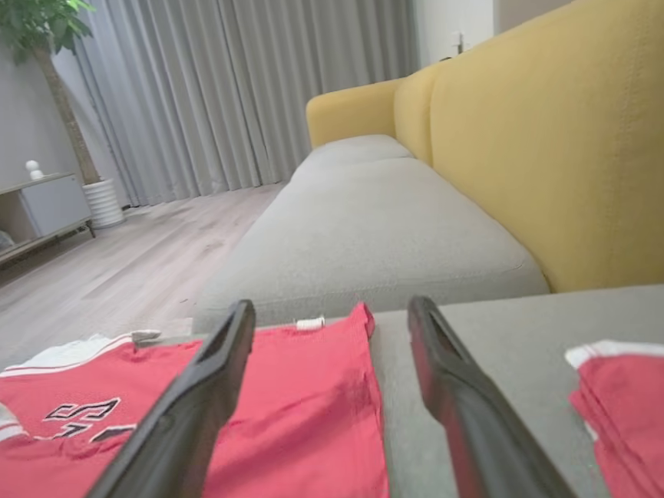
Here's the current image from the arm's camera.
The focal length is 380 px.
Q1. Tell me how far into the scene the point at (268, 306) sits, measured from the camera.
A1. 0.558 m

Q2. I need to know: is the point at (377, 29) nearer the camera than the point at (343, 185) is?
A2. Nope

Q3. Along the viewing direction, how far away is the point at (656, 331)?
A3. 0.297 m

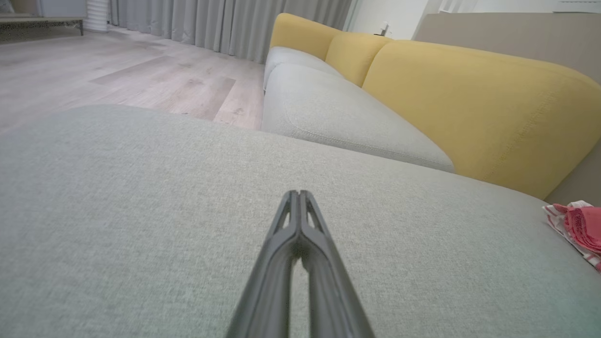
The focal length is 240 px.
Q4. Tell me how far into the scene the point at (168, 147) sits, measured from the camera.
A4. 0.274 m

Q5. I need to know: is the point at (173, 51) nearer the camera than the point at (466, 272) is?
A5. Nope

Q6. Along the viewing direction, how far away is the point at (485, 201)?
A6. 0.385 m

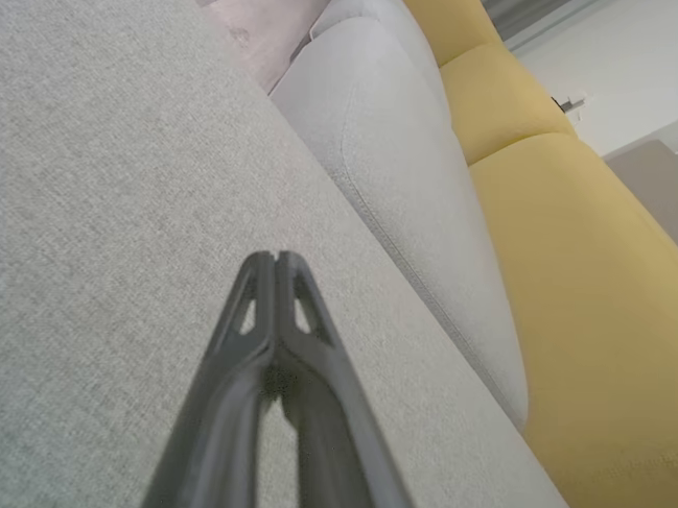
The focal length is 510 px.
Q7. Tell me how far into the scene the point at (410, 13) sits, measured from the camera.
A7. 2.503 m

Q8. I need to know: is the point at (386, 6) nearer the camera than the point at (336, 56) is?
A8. Nope

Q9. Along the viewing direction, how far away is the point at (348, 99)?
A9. 0.770 m

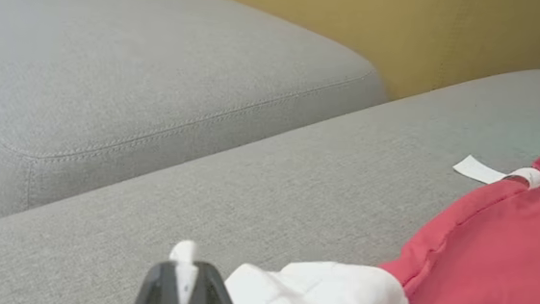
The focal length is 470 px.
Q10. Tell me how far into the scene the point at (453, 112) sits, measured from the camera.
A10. 0.499 m

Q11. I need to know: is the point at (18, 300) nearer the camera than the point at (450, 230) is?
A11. Yep

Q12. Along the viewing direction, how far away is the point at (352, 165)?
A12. 0.378 m

